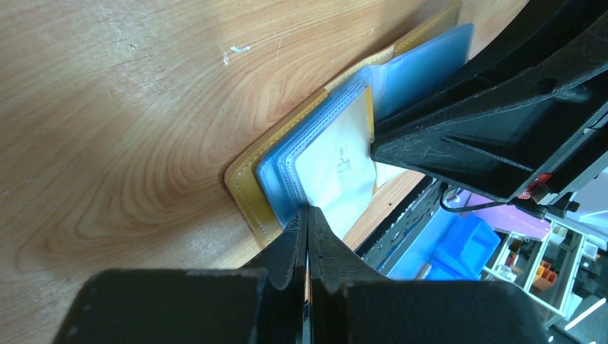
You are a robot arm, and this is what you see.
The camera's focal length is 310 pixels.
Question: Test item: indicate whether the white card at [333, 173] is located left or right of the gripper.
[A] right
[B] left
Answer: A

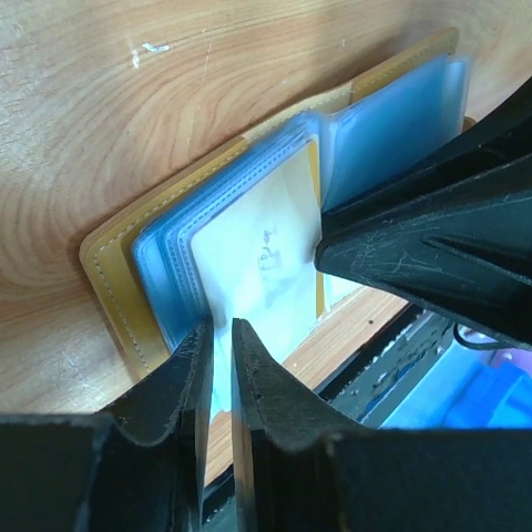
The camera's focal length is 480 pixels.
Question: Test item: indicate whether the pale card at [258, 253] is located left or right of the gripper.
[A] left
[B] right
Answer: B

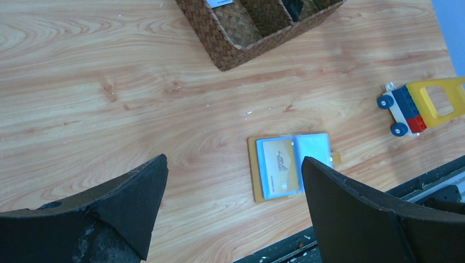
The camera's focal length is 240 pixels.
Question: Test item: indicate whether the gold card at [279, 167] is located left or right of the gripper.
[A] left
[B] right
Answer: B

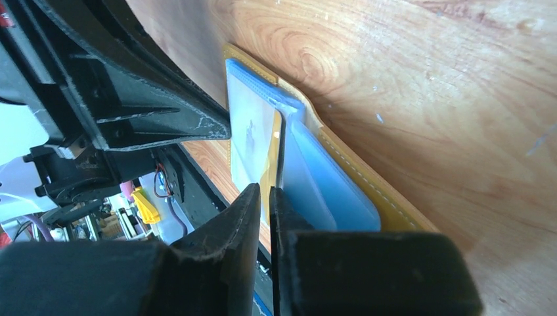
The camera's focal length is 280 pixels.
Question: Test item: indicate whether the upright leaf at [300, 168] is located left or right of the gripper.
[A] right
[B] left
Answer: A

